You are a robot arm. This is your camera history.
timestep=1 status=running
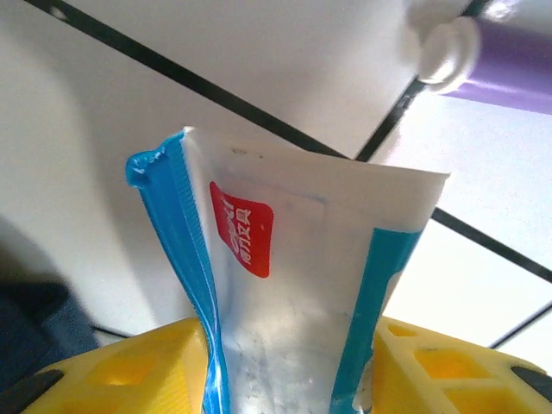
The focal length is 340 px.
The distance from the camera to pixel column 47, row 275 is 4.4 inches.
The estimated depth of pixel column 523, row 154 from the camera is 3.7 inches.
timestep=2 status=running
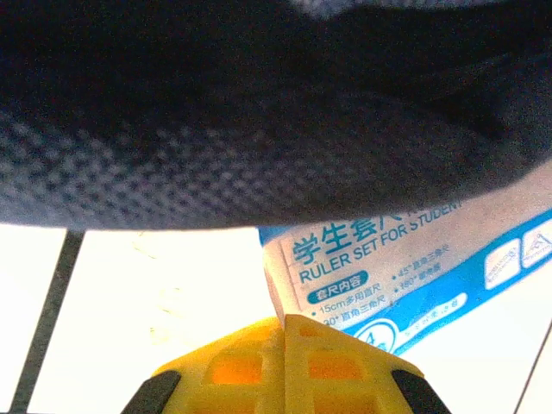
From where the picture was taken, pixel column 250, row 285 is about 3.9 inches away.
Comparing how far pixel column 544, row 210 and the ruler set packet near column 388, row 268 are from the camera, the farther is pixel column 544, row 210.
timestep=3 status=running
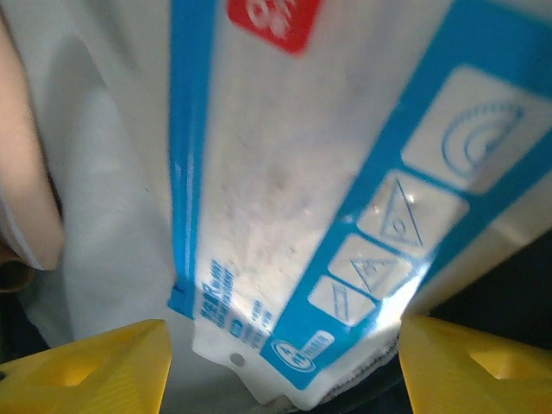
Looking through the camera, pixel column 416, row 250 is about 3.0 inches away.
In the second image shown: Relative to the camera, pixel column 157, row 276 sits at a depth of 3.5 inches.
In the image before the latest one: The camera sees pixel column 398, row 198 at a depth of 3.5 inches.
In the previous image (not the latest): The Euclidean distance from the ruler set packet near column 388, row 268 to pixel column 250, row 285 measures 1.9 inches.
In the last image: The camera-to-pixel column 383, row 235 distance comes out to 3.1 inches.
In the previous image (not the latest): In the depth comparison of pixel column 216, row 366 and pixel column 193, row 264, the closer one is pixel column 216, row 366.
